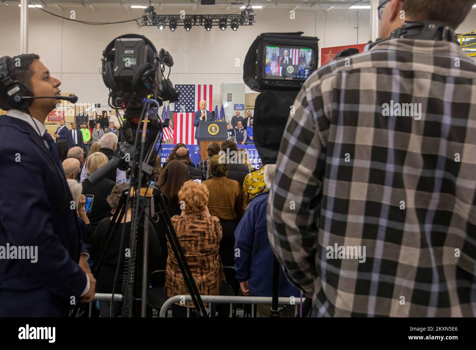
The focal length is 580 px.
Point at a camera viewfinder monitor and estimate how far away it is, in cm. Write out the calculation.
Location: (287, 63)
Edge pixels: (263, 64), (313, 62)
Span in pixels = sqrt((313 - 263)^2 + (64 - 62)^2) = 50 px
Real span ≈ 16.5 cm
Depth = focal length * real span / span in pixels = 580 * 16.5 / 50 = 191.4 cm
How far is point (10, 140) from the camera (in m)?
1.79
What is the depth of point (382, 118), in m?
1.49
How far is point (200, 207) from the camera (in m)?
2.72
